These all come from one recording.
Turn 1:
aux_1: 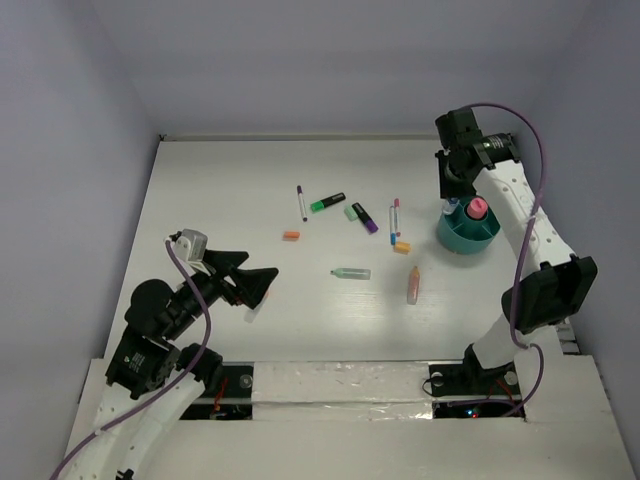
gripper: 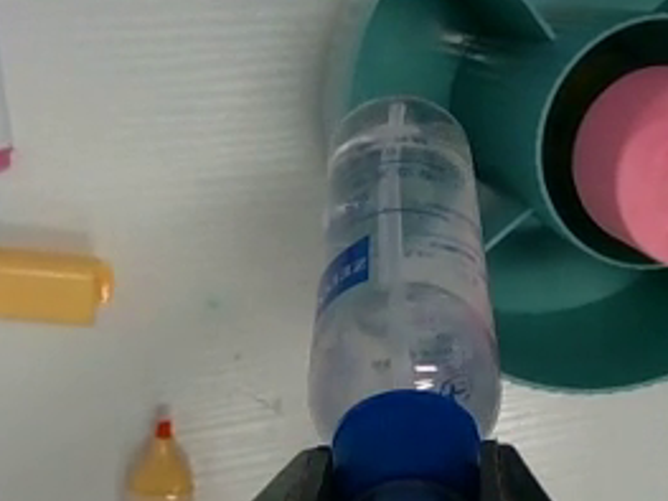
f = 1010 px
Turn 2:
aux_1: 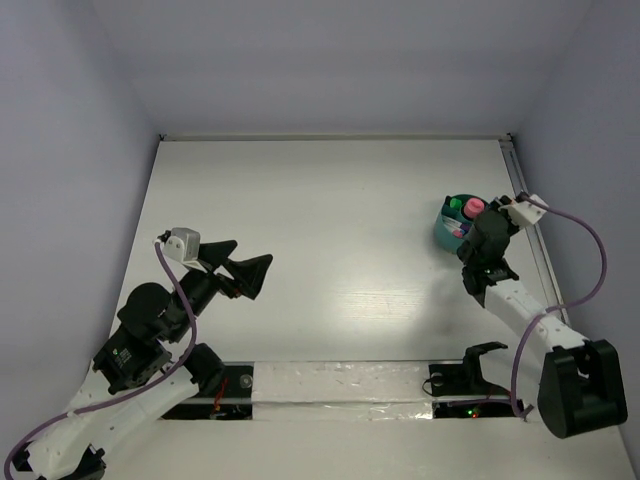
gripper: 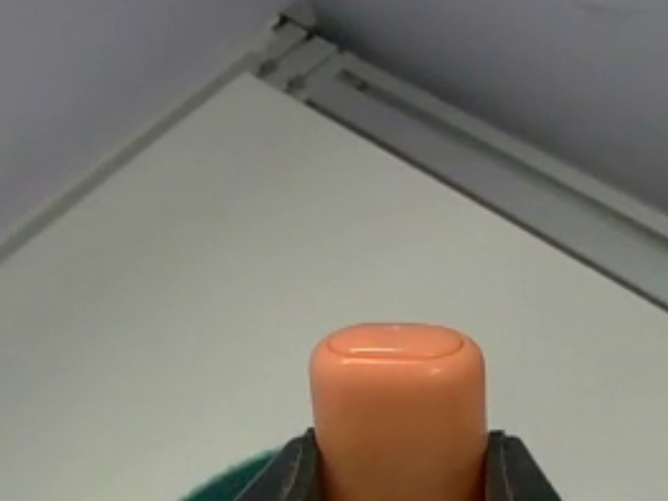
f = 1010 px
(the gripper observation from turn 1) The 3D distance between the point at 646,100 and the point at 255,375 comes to 199 mm.
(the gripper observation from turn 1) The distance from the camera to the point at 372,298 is 162 mm.
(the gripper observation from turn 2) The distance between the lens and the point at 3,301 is 535 mm.
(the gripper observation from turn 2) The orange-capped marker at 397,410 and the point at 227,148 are 441 mm apart.
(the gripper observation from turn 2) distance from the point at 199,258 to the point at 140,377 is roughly 72 mm
